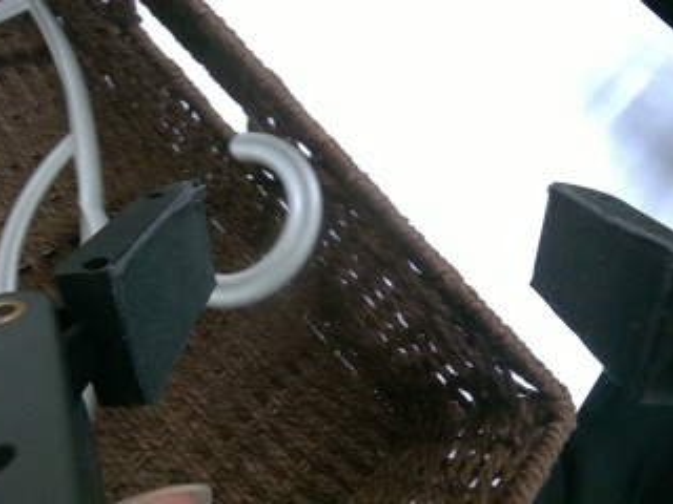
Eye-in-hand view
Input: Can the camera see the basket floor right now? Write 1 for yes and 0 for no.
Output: 1
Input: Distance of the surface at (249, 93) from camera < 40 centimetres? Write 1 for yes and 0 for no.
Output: 1
